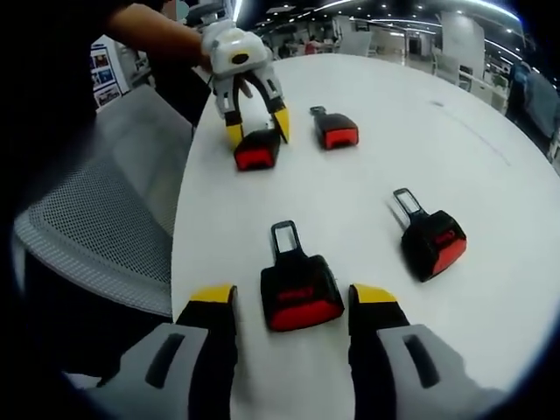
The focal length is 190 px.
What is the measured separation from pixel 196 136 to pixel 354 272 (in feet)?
1.471

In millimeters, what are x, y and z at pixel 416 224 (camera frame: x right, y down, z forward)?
(108, 13, 123)

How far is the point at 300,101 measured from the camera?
0.411 m

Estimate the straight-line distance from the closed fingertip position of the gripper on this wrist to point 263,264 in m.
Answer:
0.041

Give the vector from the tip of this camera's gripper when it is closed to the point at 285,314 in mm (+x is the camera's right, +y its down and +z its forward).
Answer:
(-4, 1, -29)

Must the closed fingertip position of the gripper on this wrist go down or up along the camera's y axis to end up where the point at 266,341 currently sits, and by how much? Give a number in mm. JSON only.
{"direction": "down", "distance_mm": 40}

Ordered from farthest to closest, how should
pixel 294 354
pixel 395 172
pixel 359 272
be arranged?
pixel 395 172
pixel 359 272
pixel 294 354

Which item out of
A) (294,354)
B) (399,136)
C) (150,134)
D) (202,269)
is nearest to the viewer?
(294,354)

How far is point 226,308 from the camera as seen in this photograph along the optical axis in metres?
0.079

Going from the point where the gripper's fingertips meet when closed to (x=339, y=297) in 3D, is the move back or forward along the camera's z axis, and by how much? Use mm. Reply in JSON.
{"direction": "back", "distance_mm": 23}

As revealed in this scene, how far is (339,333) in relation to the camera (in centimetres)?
10.8

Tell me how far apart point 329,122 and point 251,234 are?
182 mm

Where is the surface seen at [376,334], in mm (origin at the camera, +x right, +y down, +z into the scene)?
(36, 50, 53)

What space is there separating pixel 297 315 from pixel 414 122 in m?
0.397

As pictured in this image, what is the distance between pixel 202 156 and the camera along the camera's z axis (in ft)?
1.035

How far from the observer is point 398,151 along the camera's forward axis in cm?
22.5

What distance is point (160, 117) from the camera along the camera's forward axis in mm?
328

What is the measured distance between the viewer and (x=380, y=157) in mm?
223

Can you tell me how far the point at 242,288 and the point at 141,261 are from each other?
0.129m

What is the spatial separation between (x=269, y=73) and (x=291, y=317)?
0.940ft

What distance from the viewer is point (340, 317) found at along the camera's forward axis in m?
0.116

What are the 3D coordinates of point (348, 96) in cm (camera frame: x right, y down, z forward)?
(16.6, -29.1, 40.1)

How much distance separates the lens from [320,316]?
0.315ft

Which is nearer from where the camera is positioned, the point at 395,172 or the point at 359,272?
the point at 359,272

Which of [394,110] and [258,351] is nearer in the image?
[258,351]

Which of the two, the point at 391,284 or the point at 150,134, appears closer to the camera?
the point at 391,284

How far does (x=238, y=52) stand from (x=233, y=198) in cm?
19.2
